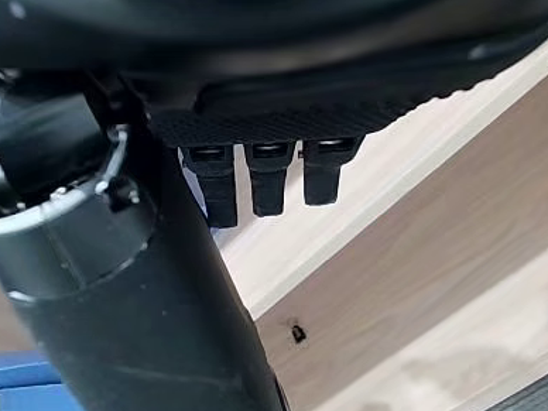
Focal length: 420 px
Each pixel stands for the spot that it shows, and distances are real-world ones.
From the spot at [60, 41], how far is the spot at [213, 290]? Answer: 48 mm
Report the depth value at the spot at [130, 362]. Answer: 71 mm
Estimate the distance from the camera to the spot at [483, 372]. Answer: 552 mm
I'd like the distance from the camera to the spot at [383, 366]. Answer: 620 mm
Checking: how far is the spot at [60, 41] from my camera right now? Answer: 50 mm
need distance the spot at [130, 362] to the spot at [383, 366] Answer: 613 mm
